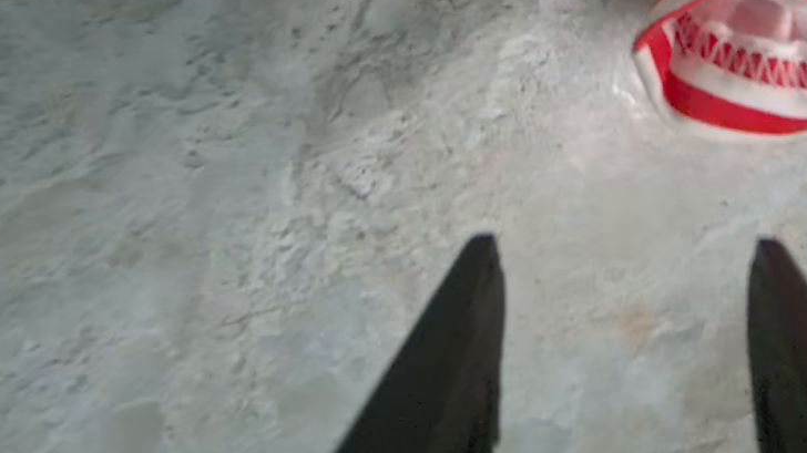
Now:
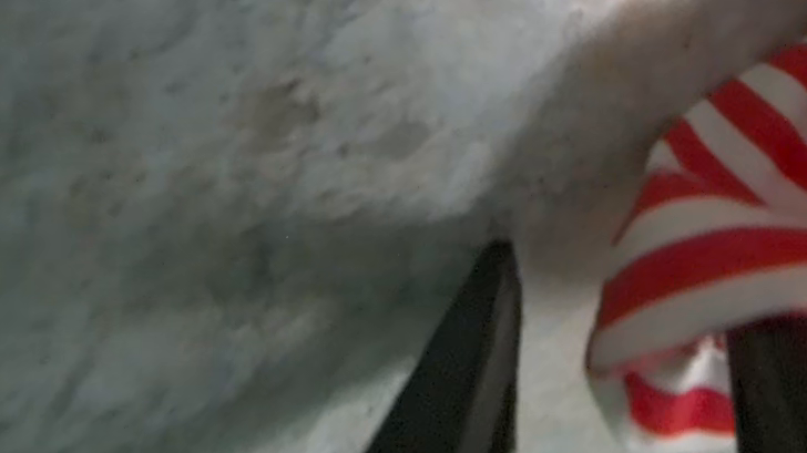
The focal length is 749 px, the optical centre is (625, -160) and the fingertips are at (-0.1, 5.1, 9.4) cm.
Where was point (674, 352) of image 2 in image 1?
[682, 20]
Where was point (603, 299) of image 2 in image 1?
out of view
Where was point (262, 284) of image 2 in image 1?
out of view
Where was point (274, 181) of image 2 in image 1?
out of view
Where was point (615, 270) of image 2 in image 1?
out of view
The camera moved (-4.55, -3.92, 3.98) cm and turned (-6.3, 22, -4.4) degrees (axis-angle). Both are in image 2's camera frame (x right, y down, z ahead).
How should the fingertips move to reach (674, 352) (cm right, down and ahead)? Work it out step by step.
In image 1: (682, 20)
Lens distortion: small
Corrected for the turn = (682, 20) rotated by (6.3, -22, 4.4) degrees = (377, -67)
Parallax in y = -67 − 352 = -419 px
Pixels from centre = -67 − (-160) = 93 px
Depth = (focal length × move down − pixels from centre × move ahead) ÷ parallax = (749 × (-3.92) − 93 × 3.98) ÷ (-419) = (-2936.08 − 370.14) ÷ (-419) = -3306.22 ÷ (-419) = 7.9 cm
Right of the camera ≈ 0.5 cm
Down from the camera ≈ 5.1 cm
From the fingertips = (right, down, depth) − fingertips = (0.5, 5.1, 7.9) − (-0.1, 5.1, 9.4) = (0.6, 0.0, -1.5) cm
Between the fingers? yes
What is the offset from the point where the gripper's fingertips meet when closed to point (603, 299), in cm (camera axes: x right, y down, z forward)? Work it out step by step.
In image 1: out of view, so can't triangulate
Depth ≈ 8.6 cm
Right of the camera ≈ -0.3 cm
Down from the camera ≈ 4.9 cm
From the fingertips = (right, down, depth) − fingertips = (-0.3, 4.9, 8.6) − (-0.1, 5.1, 9.4) = (-0.2, -0.2, -0.8) cm
Between the fingers? yes
